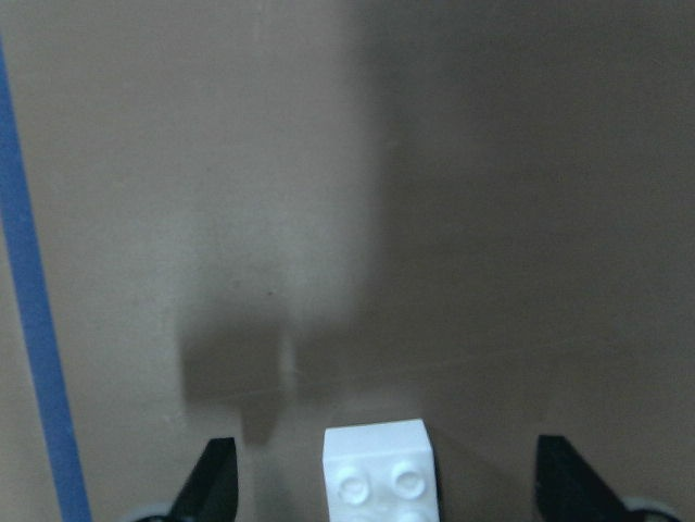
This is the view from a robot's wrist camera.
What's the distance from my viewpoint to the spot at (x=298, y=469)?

18.2 cm

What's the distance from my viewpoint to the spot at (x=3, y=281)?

16.9 cm

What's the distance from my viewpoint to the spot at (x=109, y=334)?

17.3 cm

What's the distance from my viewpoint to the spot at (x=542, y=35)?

16.2 cm

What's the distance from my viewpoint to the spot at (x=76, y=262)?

17.0 cm

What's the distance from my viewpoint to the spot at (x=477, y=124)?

16.6 cm

